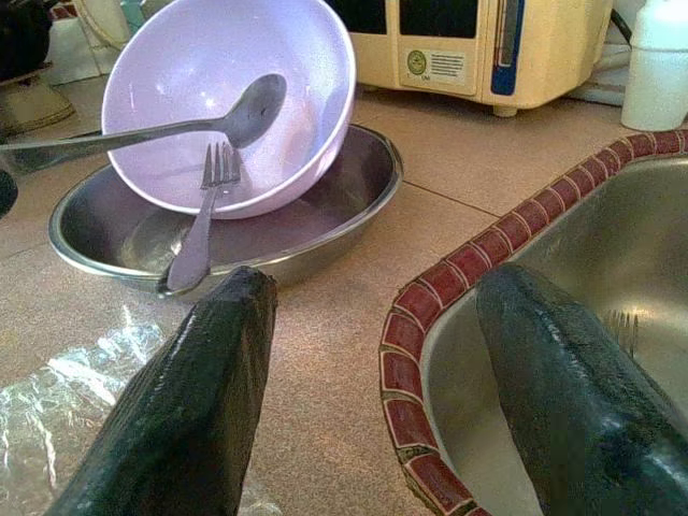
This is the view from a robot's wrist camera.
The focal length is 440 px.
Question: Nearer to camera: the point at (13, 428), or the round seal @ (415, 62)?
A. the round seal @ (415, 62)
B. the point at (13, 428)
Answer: B.

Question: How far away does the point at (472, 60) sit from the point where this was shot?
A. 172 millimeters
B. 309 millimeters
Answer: B.

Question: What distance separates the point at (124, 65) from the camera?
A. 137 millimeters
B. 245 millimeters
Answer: B.

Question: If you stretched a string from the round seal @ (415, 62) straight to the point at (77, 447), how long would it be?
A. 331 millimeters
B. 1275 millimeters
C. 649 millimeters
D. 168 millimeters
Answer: A.

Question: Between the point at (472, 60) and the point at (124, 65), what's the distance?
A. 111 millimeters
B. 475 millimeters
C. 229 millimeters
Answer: C.

